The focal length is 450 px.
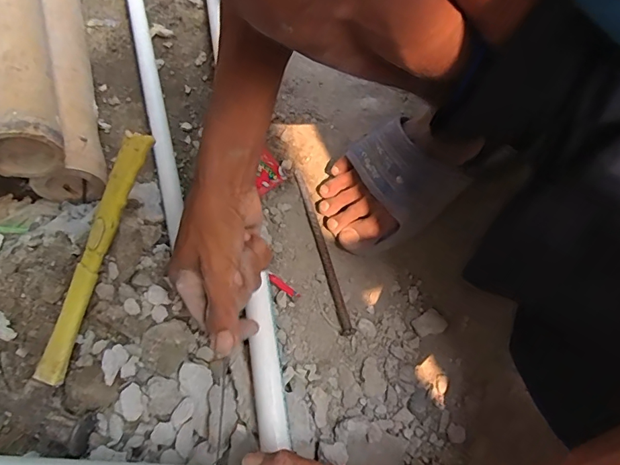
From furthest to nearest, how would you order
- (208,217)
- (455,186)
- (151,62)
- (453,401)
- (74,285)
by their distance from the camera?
(151,62) → (455,186) → (453,401) → (74,285) → (208,217)

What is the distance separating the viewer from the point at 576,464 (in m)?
0.23

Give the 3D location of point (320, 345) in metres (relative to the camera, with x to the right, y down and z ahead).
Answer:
(0.010, 0.113, 0.449)

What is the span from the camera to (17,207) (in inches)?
17.56

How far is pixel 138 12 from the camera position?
0.59 m

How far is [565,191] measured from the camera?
1.061ft

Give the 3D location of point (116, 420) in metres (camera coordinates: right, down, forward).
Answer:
(-0.168, 0.163, 0.377)

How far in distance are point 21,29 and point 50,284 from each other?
24.4 centimetres

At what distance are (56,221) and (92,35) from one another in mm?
307

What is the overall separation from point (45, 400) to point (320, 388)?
24.0 cm

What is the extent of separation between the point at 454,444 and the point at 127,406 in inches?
11.55

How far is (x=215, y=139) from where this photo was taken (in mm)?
344

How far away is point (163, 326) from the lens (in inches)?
16.03

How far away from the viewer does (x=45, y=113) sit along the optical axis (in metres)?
0.38

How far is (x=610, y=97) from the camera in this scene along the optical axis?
0.968 feet

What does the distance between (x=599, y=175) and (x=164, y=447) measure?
395mm

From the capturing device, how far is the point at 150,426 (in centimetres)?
38.3

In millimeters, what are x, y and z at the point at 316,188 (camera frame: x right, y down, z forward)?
(7, -51, 516)

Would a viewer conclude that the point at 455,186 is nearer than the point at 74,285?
No

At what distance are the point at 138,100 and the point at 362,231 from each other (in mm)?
327

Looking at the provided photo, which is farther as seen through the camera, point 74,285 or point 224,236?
point 74,285

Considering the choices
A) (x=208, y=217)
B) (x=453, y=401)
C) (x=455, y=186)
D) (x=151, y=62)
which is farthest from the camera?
(x=151, y=62)

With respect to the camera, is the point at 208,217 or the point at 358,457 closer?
the point at 208,217
